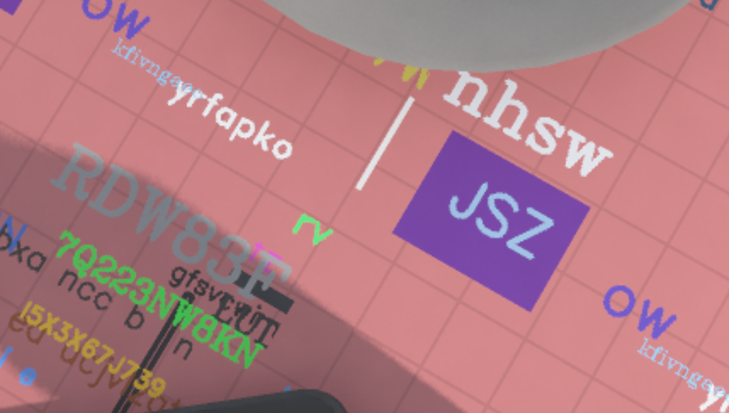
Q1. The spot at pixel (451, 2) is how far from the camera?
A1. 27.8 cm

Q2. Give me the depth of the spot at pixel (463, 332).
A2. 27.6 cm

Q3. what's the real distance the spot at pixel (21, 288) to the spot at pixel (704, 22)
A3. 19.0 cm

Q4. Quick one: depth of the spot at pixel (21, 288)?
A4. 29.3 cm

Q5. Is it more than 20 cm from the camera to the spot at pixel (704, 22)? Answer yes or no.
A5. Yes

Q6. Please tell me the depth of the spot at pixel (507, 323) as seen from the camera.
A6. 27.5 cm

